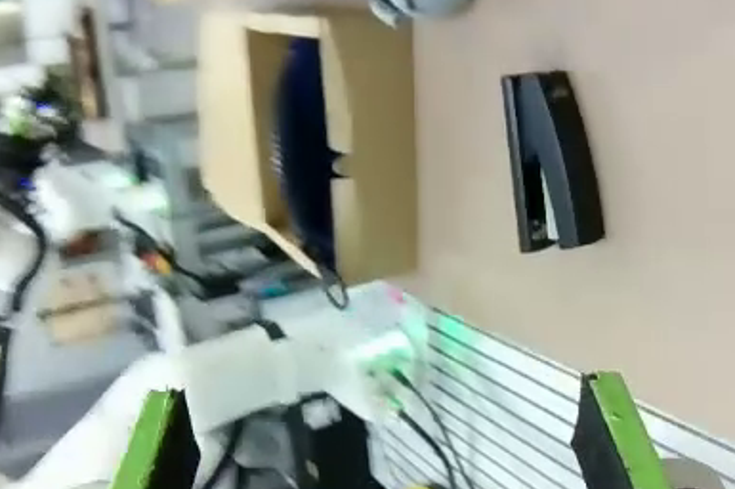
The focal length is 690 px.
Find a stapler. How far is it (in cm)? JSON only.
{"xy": [552, 159], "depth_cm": 42.1}
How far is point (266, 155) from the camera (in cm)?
74.4
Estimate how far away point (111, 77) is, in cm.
227.5
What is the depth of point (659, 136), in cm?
37.0
